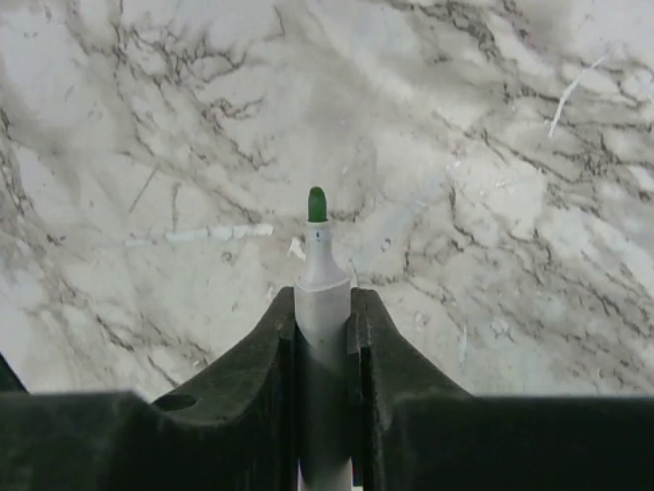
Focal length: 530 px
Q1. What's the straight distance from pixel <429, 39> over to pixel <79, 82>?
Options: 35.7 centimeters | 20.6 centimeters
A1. 20.6 centimeters

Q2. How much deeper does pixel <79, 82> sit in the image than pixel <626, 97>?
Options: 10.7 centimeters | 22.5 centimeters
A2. 10.7 centimeters

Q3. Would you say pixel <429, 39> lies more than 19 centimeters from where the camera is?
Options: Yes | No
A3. Yes

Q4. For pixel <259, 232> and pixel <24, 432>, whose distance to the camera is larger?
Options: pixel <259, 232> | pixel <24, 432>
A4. pixel <259, 232>

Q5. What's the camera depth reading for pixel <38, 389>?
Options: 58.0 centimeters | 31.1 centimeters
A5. 31.1 centimeters

